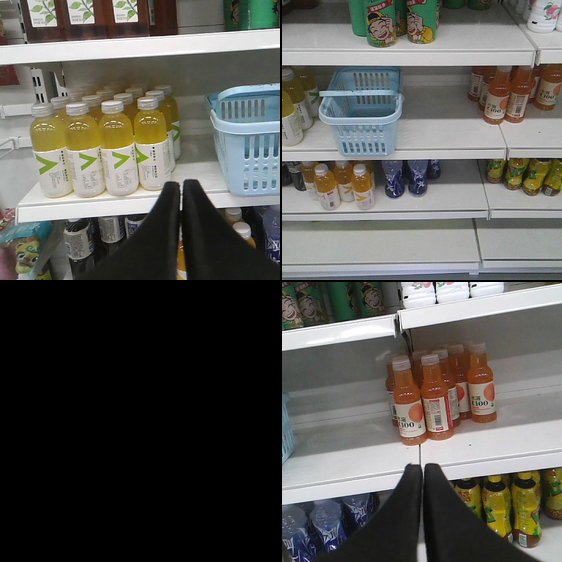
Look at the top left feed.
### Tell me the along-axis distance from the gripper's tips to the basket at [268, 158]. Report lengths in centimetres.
34.4 cm.

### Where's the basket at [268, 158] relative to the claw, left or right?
Right.

